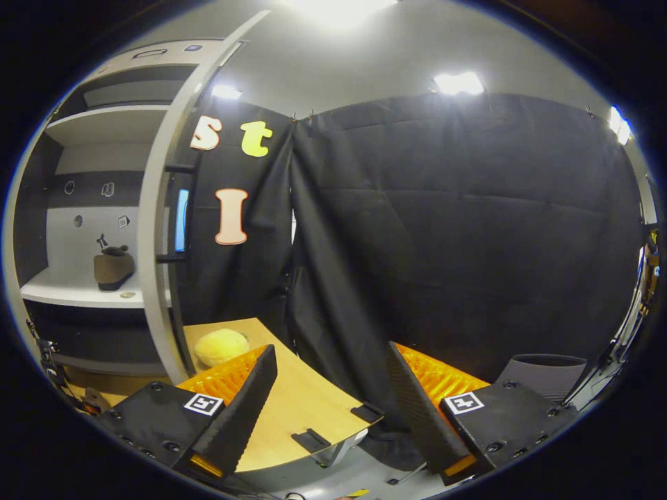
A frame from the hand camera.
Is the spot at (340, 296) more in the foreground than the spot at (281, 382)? no
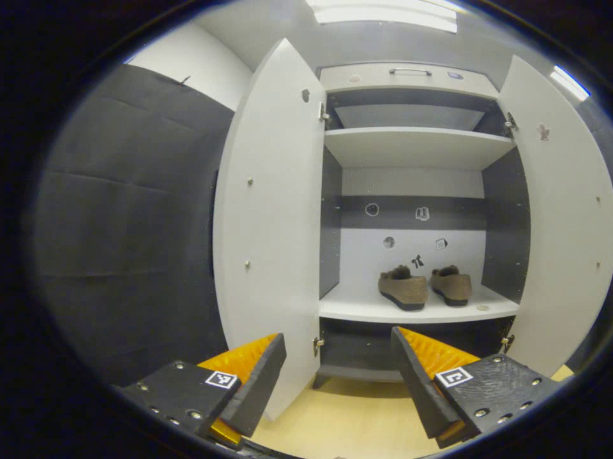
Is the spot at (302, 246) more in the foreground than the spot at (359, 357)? yes
